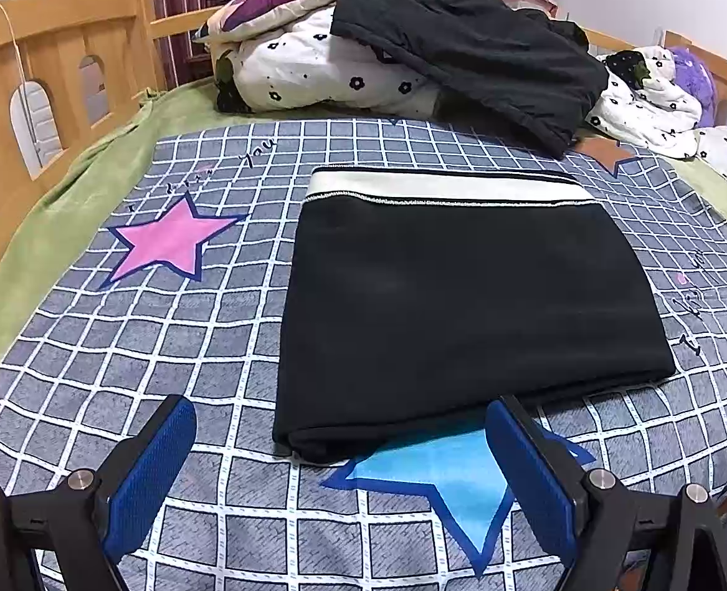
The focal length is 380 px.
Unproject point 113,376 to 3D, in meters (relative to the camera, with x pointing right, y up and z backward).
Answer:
(-0.196, -0.064, -0.252)

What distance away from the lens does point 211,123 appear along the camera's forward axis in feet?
2.312

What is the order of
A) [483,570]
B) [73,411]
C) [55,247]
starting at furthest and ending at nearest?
[55,247] > [73,411] > [483,570]

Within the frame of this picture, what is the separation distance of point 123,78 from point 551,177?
1.001 meters

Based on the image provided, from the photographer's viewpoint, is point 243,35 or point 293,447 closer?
point 293,447

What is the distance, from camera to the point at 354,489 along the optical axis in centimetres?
20.2

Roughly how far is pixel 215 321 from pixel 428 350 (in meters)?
0.177

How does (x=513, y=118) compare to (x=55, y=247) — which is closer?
(x=55, y=247)

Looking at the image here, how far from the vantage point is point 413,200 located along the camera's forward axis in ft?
1.160

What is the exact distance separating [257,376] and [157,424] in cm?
17.5

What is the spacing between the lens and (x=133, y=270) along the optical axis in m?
0.352

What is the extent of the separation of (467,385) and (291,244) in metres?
0.235

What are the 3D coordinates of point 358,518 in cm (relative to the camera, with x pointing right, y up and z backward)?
(-0.1, -12.4, -18.9)

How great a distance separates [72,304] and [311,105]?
60.7 cm

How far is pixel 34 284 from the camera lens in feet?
1.066

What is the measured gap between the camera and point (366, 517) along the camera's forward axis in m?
0.189

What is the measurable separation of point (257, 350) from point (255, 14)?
67.0cm

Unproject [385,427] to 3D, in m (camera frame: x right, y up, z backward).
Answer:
(0.013, -0.075, -0.210)

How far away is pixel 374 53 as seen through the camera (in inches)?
23.53

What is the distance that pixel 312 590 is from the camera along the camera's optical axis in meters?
0.158

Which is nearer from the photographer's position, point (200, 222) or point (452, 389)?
point (452, 389)

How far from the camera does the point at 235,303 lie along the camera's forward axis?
318 mm

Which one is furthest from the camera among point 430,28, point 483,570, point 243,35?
point 243,35
